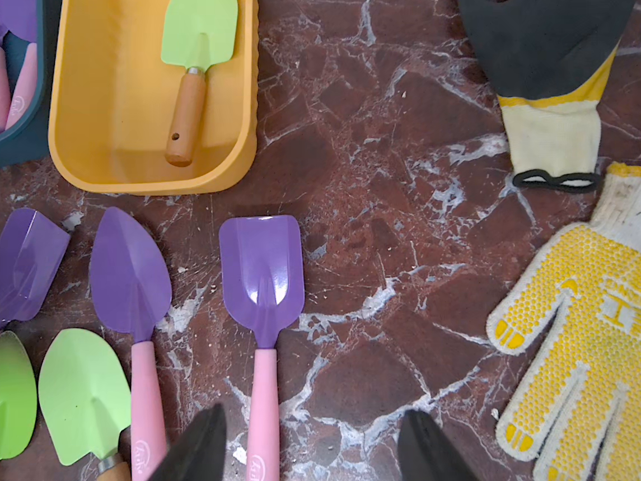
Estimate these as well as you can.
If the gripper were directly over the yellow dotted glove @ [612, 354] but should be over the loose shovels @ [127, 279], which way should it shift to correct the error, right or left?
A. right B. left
B
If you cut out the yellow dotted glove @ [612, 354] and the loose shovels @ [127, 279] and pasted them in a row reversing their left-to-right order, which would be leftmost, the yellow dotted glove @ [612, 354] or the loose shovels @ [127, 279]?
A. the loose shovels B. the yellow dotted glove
B
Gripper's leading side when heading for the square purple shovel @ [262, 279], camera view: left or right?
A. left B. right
A
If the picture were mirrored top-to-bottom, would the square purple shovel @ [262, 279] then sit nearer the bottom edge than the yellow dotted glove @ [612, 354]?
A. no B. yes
B
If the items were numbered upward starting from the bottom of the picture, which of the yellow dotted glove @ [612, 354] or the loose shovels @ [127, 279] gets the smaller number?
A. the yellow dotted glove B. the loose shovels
A
